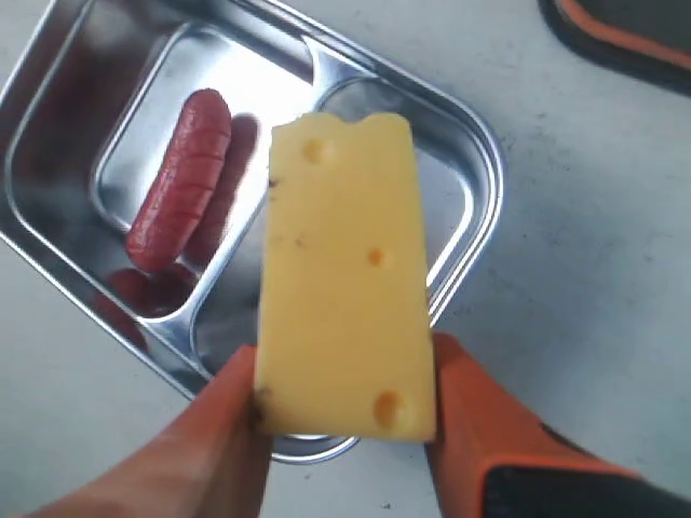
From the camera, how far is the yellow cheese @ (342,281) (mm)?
The yellow cheese @ (342,281) lies at roughly 101 mm from the camera.
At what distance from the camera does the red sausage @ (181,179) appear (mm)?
The red sausage @ (181,179) sits 256 mm from the camera.
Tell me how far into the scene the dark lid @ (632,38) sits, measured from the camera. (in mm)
In this image, the depth of the dark lid @ (632,38) is roughly 220 mm.
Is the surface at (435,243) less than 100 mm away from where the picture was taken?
No.
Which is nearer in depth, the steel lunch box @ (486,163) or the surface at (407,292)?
Of the steel lunch box @ (486,163) and the surface at (407,292), the shallower in depth is the surface at (407,292).
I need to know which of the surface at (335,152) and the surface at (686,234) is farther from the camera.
When the surface at (335,152) and the surface at (686,234) are compared by camera distance, the farther is the surface at (686,234).
